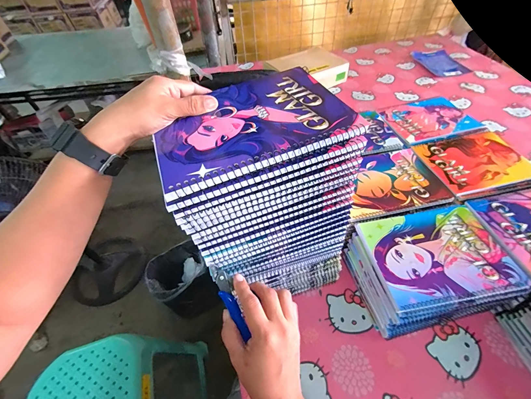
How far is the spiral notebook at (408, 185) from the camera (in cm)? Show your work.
Edges: (350, 216), (453, 195)
Real size ≈ 21.2 cm
Size in pixels = √((453 − 350)² + (216 − 195)²) = 105 px
Focal length ≈ 250 px
Depth = focal length × real size ÷ size in pixels = 250 × 21.2 ÷ 105 = 50.5 cm
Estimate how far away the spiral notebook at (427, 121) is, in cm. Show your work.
Edges: (380, 112), (487, 128)
Real size ≈ 27.0 cm
Size in pixels = √((487 − 380)² + (128 − 112)²) = 108 px
Depth = focal length × real size ÷ size in pixels = 250 × 27.0 ÷ 108 = 62.5 cm
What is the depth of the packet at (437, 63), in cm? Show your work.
Edges: (411, 53), (471, 71)
Real size ≈ 26.3 cm
Size in pixels = √((471 − 411)² + (71 − 53)²) = 63 px
Depth = focal length × real size ÷ size in pixels = 250 × 26.3 ÷ 63 = 104.4 cm
